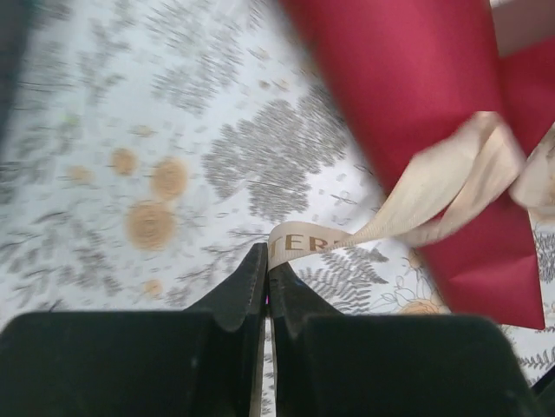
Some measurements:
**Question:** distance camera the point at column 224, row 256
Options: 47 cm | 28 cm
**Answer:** 28 cm

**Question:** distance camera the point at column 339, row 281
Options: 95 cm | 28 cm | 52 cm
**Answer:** 28 cm

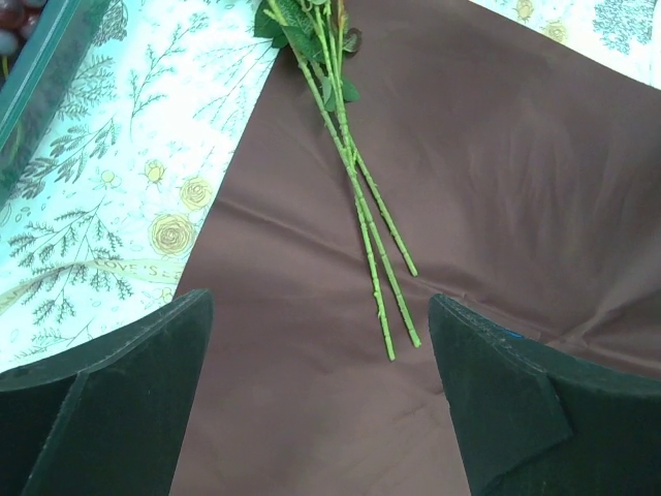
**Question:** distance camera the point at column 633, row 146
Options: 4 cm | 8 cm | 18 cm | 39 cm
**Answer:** 39 cm

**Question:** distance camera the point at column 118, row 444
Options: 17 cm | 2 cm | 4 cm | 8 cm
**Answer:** 8 cm

